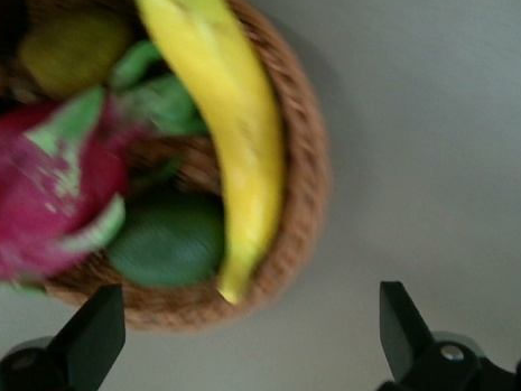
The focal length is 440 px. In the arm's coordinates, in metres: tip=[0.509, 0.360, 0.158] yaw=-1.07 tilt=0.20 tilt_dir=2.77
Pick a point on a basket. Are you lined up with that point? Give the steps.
Basket: at (306, 164)
Spot straight below the gripper: (286, 190)
Offset right in the picture ≈ 0.013 m
Offset up in the picture ≈ 0.020 m
Picture right, in the arm's axes = (cos(yaw), sin(yaw)) = (cos(-1.07), sin(-1.07)) = (0.480, -0.877)
Picture up, in the arm's axes = (-sin(yaw), cos(yaw)) = (0.877, 0.480)
Move = offset right × picture right + offset up × picture up = 0.013 × (0.480, -0.877) + 0.020 × (0.877, 0.480) = (0.024, -0.002) m
Target = tip + move = (0.509, 0.360) + (0.024, -0.002) = (0.533, 0.358) m
Length of the move = √(0.024² + (-0.002)²) = 0.024 m
Lined up (within 0.02 m)? 0.024 ≥ 0.02, so no
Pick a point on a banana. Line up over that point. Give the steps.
Banana: at (228, 120)
Spot straight below the gripper: (286, 190)
Offset right in the picture ≈ -0.029 m
Offset up in the picture ≈ 0.047 m
Picture right, in the arm's axes = (cos(yaw), sin(yaw)) = (cos(-1.07), sin(-1.07)) = (0.480, -0.877)
Picture up, in the arm's axes = (-sin(yaw), cos(yaw)) = (0.877, 0.480)
Move = offset right × picture right + offset up × picture up = -0.029 × (0.480, -0.877) + 0.047 × (0.877, 0.480) = (0.027, 0.048) m
Target = tip + move = (0.509, 0.360) + (0.027, 0.048) = (0.536, 0.408) m
Length of the move = √(0.027² + 0.048²) = 0.055 m
Lined up already (within 0.02 m)? 0.055 ≥ 0.02, so no
